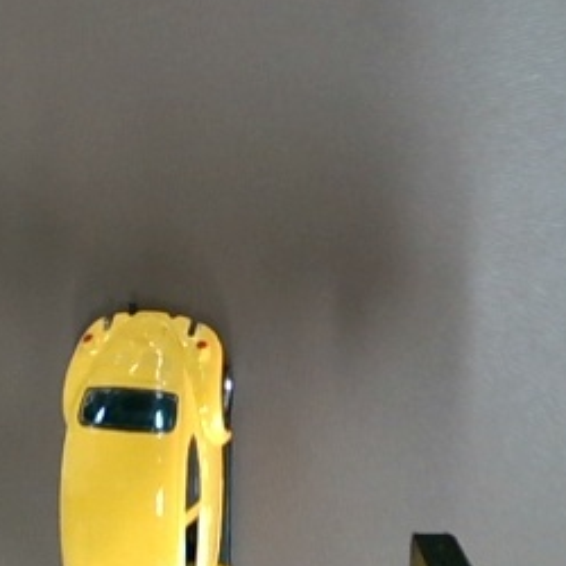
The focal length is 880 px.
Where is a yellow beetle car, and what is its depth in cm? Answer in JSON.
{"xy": [150, 494], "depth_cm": 20.8}
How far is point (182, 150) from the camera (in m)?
0.239
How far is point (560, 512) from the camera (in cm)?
23.5
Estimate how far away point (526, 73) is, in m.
0.219
